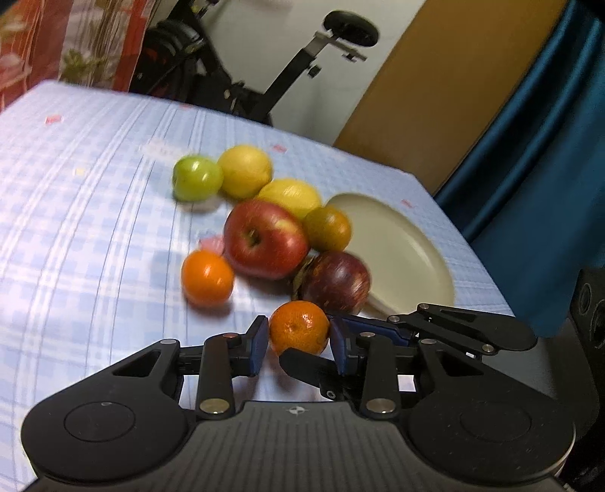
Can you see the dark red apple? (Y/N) Y.
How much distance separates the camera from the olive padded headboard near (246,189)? No olive padded headboard visible.
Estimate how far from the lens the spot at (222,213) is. ~27.0 cm.
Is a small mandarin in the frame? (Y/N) Y.
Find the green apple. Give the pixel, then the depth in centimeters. (197,178), 23.5 cm
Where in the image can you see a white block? No white block in view.
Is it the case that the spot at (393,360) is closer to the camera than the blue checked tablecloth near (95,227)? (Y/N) Y.
